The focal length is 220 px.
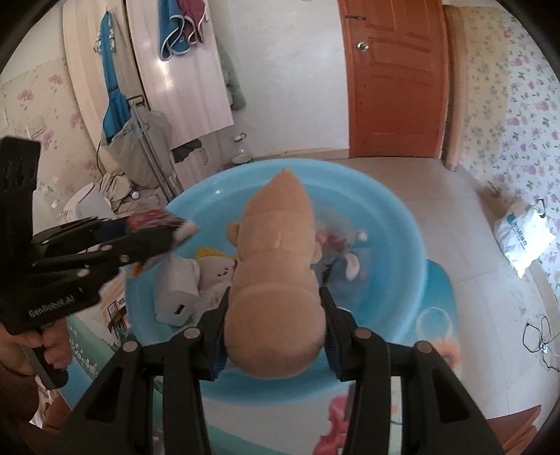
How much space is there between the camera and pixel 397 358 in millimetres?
62

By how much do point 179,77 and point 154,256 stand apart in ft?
2.915

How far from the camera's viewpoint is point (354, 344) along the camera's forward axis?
71 mm

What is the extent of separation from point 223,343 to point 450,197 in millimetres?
1578

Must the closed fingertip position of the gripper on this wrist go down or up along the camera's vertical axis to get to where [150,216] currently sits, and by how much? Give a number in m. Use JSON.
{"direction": "up", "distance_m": 0.051}

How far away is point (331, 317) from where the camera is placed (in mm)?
86

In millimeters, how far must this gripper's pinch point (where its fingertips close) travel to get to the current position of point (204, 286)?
67

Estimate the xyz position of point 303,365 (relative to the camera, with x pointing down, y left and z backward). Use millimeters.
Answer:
(50, -10, -71)

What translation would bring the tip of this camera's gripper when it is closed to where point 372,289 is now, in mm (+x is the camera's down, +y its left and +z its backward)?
(7, -76, -29)

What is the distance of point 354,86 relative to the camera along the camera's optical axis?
1134 millimetres

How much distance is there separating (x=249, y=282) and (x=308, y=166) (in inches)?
7.43

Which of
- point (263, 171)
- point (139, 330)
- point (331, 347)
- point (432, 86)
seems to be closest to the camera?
point (331, 347)

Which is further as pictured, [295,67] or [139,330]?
[295,67]

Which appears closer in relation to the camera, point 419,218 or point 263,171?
point 263,171

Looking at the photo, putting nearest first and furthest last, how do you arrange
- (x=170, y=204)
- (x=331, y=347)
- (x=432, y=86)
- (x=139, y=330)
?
(x=331, y=347) < (x=139, y=330) < (x=170, y=204) < (x=432, y=86)

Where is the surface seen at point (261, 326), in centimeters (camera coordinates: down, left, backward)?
(3.2, 0.6, -7.2)

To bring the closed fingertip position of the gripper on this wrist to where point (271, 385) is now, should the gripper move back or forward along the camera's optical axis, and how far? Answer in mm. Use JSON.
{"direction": "back", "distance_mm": 42}

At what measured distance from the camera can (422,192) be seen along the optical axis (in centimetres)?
115.9

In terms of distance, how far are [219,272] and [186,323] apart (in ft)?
0.178

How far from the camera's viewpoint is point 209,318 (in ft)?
0.282

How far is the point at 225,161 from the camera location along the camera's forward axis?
1576 millimetres

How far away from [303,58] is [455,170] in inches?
58.18

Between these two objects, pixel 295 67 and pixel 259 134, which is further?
pixel 259 134

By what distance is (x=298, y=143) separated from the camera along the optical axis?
1.486 meters

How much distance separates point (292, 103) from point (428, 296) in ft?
4.753

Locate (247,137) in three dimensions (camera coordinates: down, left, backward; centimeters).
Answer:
(-72.2, 22.0, -144.3)

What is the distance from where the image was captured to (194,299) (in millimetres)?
142
